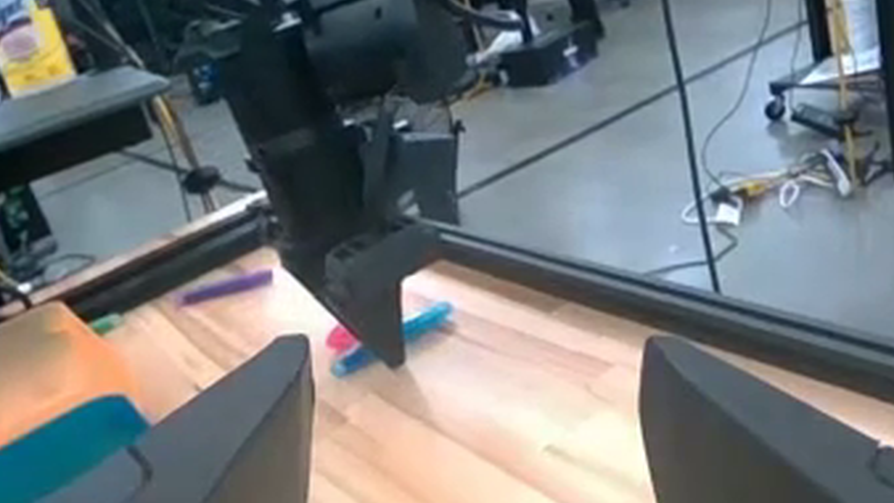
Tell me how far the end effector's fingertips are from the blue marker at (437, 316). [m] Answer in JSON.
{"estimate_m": 0.444}

